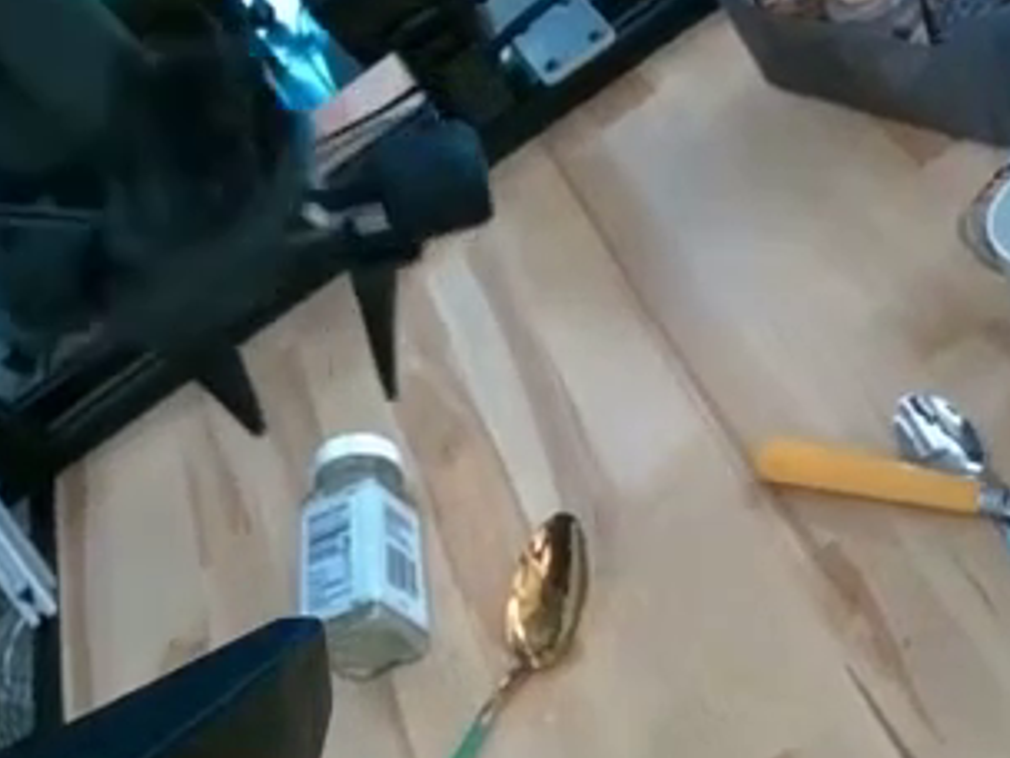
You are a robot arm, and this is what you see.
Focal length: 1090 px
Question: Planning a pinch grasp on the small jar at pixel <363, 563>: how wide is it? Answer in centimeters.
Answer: 5.4cm.

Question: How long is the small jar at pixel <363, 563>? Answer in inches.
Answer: 4.5in.

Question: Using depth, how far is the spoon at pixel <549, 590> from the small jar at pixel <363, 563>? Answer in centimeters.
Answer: 8.8cm.

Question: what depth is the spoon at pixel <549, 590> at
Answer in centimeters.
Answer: 44.5cm.

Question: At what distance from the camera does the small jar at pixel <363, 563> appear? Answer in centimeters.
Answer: 47.3cm.

